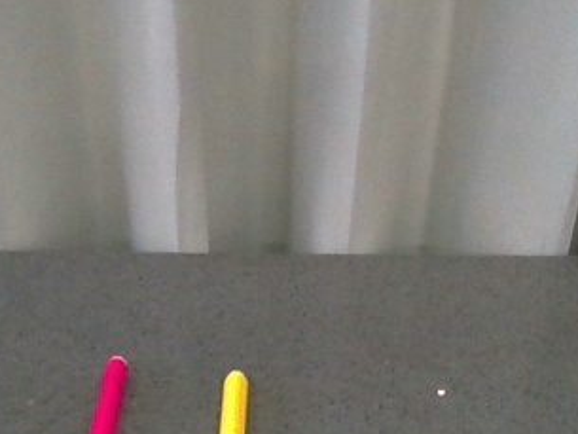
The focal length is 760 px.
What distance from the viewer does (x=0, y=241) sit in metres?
0.64

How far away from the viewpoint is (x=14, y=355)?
1.737 ft

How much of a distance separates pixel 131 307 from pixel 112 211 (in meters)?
0.13

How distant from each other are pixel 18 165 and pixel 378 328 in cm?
32.3

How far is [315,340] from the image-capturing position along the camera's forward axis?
1.842 ft

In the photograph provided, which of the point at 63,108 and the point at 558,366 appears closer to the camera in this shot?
the point at 558,366

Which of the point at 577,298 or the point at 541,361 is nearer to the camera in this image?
the point at 541,361

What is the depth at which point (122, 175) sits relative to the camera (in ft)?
2.15

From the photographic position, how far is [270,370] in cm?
53.0

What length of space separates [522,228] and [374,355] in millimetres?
202

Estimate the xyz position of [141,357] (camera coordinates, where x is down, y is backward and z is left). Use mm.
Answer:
(100, -536, 106)

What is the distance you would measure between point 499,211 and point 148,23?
0.34m

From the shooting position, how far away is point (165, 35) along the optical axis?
0.55 meters

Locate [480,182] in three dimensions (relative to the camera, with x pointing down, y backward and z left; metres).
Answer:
(-0.030, -0.663, -0.163)

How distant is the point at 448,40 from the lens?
23.98 inches

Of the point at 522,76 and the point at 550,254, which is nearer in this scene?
the point at 522,76

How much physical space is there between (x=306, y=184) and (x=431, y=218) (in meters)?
0.13

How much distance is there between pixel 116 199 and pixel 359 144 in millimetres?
227

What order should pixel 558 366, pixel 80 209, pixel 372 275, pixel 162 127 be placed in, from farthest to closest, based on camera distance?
1. pixel 80 209
2. pixel 372 275
3. pixel 162 127
4. pixel 558 366

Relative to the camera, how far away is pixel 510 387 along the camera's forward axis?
52.6 cm

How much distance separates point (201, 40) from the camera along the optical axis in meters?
0.57

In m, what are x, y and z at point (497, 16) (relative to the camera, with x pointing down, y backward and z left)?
(-0.154, -0.586, -0.159)

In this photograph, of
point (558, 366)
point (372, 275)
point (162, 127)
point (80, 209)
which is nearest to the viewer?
point (558, 366)
